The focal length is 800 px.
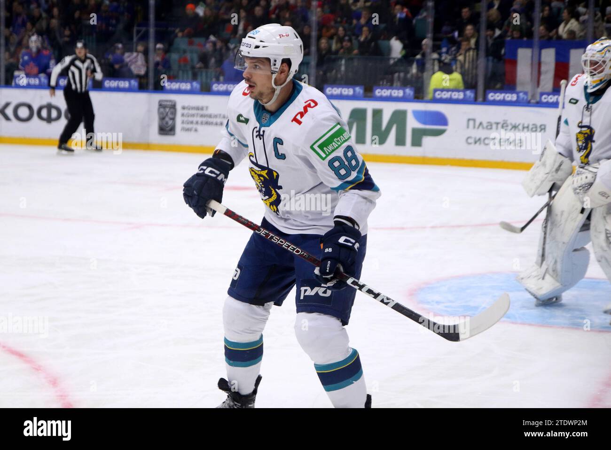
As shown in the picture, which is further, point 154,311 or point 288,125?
point 154,311

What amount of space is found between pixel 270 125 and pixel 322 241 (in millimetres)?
394

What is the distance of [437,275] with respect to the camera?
4.62 metres

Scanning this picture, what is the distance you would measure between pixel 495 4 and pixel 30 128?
6667 mm

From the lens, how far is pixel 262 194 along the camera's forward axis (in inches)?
102

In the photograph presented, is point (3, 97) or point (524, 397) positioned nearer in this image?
point (524, 397)

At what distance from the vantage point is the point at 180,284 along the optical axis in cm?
430

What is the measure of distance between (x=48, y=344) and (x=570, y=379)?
6.83 ft

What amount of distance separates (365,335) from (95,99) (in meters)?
8.75

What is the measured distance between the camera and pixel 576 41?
9188 millimetres

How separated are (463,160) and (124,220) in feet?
16.6

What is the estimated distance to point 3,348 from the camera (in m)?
3.21

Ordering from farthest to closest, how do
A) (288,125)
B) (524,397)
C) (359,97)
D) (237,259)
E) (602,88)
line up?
(359,97)
(237,259)
(602,88)
(524,397)
(288,125)

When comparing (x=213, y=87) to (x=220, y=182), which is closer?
(x=220, y=182)

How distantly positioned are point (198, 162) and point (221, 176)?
7274 millimetres

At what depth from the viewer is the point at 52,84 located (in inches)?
419

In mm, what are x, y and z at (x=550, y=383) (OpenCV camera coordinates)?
(919, 594, 2986)

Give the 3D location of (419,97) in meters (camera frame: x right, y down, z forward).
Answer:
(1.42, -1.59, 9.97)

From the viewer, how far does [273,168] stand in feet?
8.07

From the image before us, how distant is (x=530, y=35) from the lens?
9.45 meters

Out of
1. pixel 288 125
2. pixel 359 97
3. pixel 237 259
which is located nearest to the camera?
pixel 288 125

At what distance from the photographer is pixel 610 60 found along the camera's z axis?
360 cm
